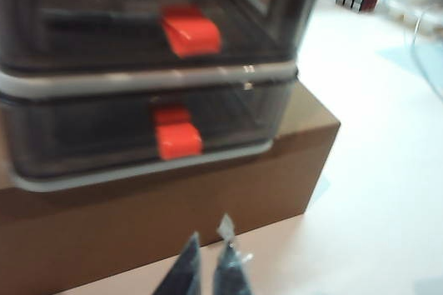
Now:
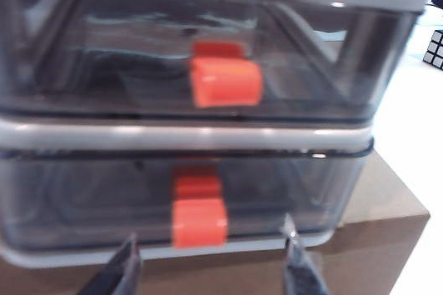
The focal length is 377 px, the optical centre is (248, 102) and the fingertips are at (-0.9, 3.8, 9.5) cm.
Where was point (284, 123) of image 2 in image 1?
[233, 64]
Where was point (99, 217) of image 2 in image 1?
[97, 146]
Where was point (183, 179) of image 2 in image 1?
[158, 112]
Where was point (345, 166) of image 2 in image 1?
[278, 92]
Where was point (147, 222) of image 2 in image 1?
[135, 147]
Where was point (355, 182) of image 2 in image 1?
[285, 104]
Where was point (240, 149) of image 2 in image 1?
[202, 86]
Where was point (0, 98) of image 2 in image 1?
[10, 59]
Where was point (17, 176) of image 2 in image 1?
[29, 119]
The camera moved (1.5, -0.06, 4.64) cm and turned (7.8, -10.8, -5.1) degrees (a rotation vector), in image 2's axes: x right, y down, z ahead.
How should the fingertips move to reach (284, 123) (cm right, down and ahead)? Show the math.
Same point in image 1: (233, 64)
Lens distortion: small
Without the rotation = (233, 64) rotated by (-7.8, 10.8, 5.1) degrees = (306, 117)
Parallax in x = 306 - 284 = 22 px
Pixels from centre = 306 - 248 = 58 px
Depth = (focal length · move right - pixels from centre · move ahead) / parallax = (377 · 1.5 - 58 · 4.64) / 22 = (565.5 - 269.12) / 22 = 296.38 / 22 = 13.5 cm
Right of the camera = (x - centre x) · depth / focal length = (284 - 248) · 13.5 / 377 = 1.3 cm
Down from the camera = (y - centre y) · depth / focal length = (123 - 102) · 13.5 / 377 = 0.8 cm
From the fingertips = (right, down, depth) - fingertips = (1.3, 0.8, 13.5) - (-0.9, 3.8, 9.5) = (2.2, -3.0, 4.0) cm
Is that point where the fingertips would close? no
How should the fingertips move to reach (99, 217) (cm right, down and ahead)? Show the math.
Same point in image 1: (97, 146)
Lens distortion: small
Without the rotation = (97, 146) rotated by (-7.8, 10.8, 5.1) degrees = (167, 185)
Parallax in x = 167 - 99 = 68 px
Pixels from centre = 167 - 248 = -81 px
Depth = (focal length · move right - pixels from centre · move ahead) / parallax = (377 · 1.5 - (-81) · 4.64) / 68 = (565.5 - (-375.84)) / 68 = 941.34 / 68 = 13.8 cm
Right of the camera = (x - centre x) · depth / focal length = (99 - 248) · 13.8 / 377 = -5.5 cm
Down from the camera = (y - centre y) · depth / focal length = (217 - 102) · 13.8 / 377 = 4.2 cm
From the fingertips = (right, down, depth) - fingertips = (-5.5, 4.2, 13.8) - (-0.9, 3.8, 9.5) = (-4.6, 0.4, 4.3) cm
Is that point where the fingertips would close? no
